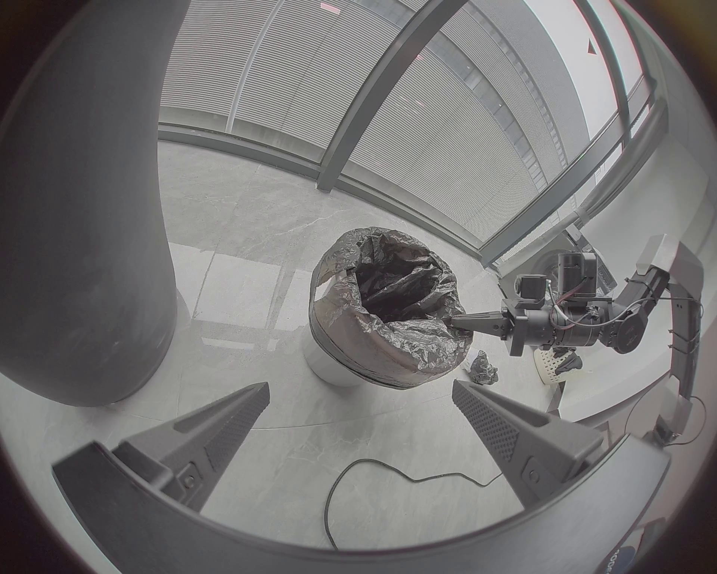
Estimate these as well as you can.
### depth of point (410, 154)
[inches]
32.5 in

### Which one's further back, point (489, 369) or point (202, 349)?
point (489, 369)

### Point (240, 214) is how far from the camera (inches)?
19.2 in

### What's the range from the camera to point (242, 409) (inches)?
2.6 in

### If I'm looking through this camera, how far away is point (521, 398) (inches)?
29.1 in

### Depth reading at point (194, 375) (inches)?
10.1 in

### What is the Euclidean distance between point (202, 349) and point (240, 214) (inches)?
15.2 in

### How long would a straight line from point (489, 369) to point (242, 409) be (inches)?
29.1 in

